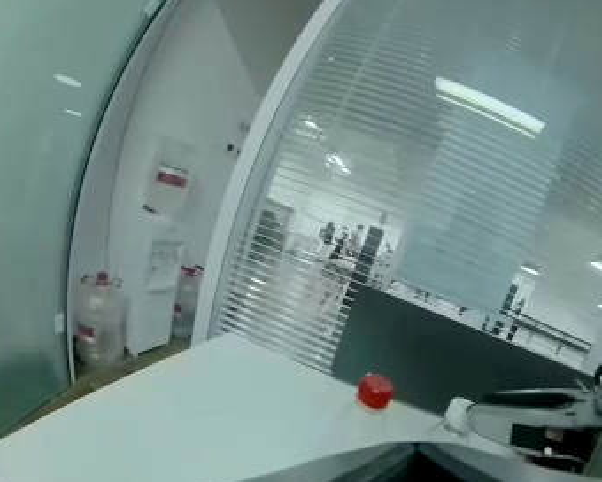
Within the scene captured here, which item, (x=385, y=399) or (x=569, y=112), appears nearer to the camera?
(x=385, y=399)

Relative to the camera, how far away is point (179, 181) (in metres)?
1.807

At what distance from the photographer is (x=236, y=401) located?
1.495ft

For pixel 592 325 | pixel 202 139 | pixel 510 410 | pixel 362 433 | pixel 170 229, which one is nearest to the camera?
pixel 510 410

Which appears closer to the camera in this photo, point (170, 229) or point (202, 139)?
point (170, 229)

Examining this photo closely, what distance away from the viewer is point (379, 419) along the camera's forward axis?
0.647 feet

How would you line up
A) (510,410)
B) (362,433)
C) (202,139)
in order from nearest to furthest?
(510,410) < (362,433) < (202,139)

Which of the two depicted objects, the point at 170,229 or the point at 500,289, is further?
the point at 170,229

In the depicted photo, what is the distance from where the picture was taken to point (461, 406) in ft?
0.600

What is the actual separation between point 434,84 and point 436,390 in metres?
0.791

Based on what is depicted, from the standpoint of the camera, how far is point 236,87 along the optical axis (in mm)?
2120

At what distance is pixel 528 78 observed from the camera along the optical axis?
52.2 centimetres

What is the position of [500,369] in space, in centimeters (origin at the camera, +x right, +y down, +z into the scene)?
(44.3, 28.8, 44.4)

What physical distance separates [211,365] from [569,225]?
3.032 ft

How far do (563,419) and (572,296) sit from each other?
0.613 metres

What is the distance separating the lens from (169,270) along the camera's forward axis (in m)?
1.820

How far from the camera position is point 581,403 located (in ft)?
0.320

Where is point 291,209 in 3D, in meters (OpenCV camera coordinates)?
(-0.026, -0.081, 0.743)

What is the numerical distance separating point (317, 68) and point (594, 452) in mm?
931

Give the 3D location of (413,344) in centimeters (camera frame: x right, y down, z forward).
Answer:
(24.3, 23.2, 53.3)

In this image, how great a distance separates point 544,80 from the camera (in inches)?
19.77

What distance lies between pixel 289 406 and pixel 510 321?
22.49 inches

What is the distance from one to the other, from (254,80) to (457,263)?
7.542 ft
